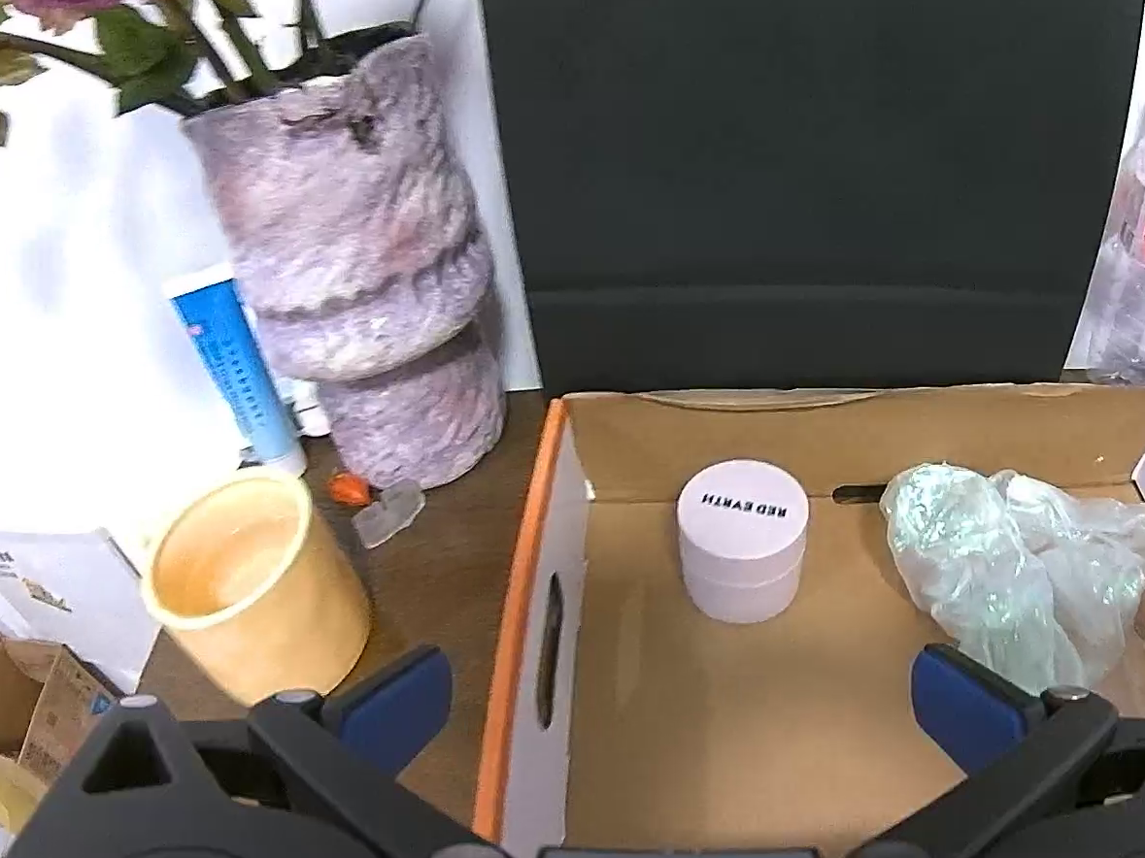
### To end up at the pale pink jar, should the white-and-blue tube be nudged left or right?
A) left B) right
B

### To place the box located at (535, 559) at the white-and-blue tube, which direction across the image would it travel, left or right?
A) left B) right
A

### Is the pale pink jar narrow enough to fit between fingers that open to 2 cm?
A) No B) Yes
A

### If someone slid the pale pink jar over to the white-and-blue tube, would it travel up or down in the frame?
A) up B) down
A

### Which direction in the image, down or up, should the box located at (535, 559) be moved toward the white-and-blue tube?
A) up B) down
A

